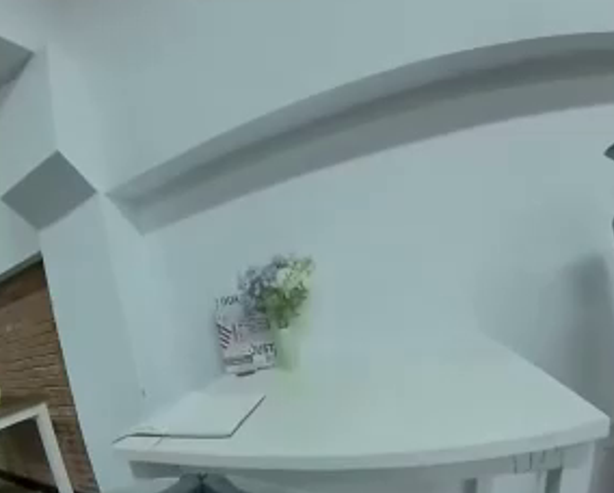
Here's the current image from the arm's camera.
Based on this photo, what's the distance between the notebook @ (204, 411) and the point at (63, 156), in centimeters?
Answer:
94 centimeters.
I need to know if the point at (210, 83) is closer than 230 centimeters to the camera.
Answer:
Yes.
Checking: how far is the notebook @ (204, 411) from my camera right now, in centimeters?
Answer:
63 centimeters.
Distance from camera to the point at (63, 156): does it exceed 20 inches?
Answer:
Yes.
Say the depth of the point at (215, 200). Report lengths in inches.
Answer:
44 inches.
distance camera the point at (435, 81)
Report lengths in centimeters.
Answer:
100 centimeters.
